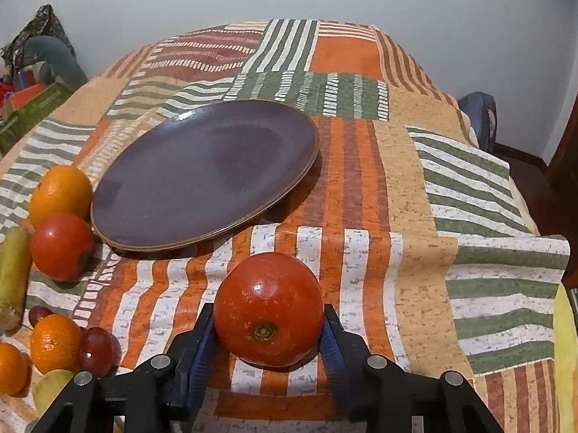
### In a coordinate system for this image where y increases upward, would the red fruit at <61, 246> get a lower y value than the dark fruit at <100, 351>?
no

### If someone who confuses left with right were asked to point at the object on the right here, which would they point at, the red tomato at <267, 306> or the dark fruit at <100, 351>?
the dark fruit

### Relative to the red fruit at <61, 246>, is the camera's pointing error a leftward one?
no

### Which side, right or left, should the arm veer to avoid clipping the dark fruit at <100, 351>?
right

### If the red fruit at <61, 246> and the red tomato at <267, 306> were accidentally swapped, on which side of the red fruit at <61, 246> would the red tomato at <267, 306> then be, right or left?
left

